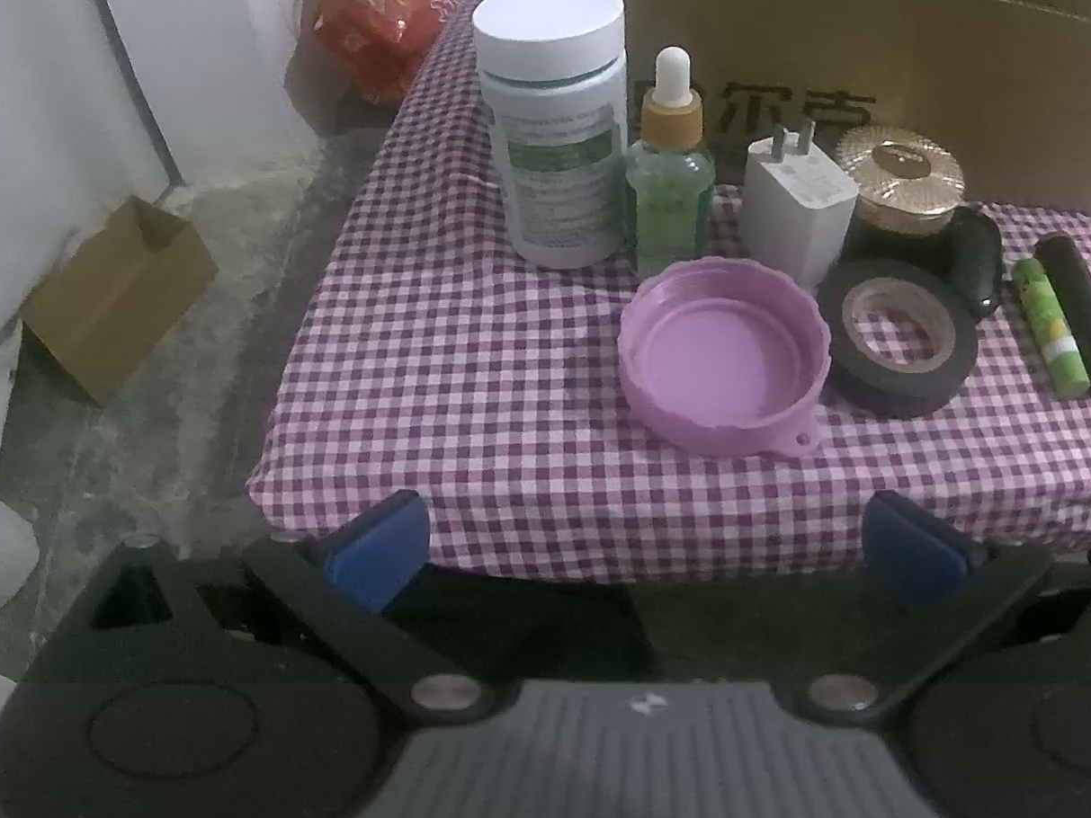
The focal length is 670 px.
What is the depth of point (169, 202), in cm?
104.8
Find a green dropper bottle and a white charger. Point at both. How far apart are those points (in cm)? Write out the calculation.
Green dropper bottle: at (672, 177), depth: about 23.8 cm
White charger: at (798, 208), depth: about 24.7 cm
Offset in the image plane: about 4.9 cm
Depth offset = 24.7 - 23.8 = 0.9 cm
Distance = sqrt(offset in the image plane^2 + depth offset^2) = sqrt(4.9^2 + 0.9^2) = 5.0 cm
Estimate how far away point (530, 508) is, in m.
0.219
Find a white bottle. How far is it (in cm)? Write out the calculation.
Position in the image: (555, 123)
Edge pixels: (487, 126), (627, 121)
Apparent size = sqrt((627 - 487)^2 + (126 - 121)^2) = 140 px
Real size: about 5.1 cm
Distance from the camera = focal length * real size / apparent size = 670 * 5.1 / 140 = 24.4 cm
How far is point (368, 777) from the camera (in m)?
0.043
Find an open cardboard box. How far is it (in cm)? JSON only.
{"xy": [910, 87], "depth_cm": 26.5}
